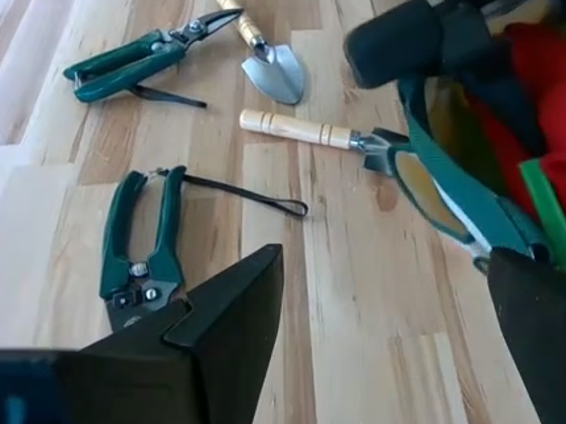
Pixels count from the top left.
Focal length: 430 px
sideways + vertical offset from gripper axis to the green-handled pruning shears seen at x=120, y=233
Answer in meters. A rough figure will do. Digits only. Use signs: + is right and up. (-0.17, -0.07)
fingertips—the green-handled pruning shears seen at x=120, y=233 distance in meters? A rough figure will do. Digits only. 0.25
